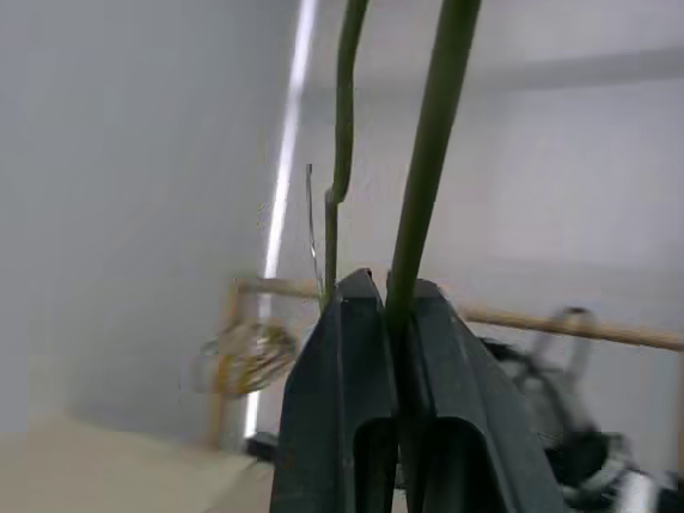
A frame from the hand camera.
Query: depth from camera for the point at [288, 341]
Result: Maybe 33.1 in.
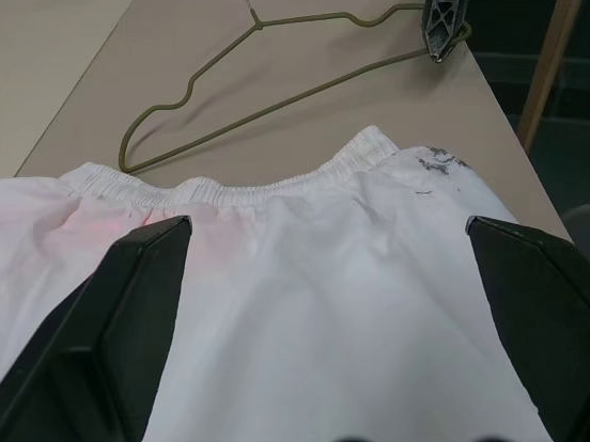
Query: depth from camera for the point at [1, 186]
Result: Maybe 10.9 in.
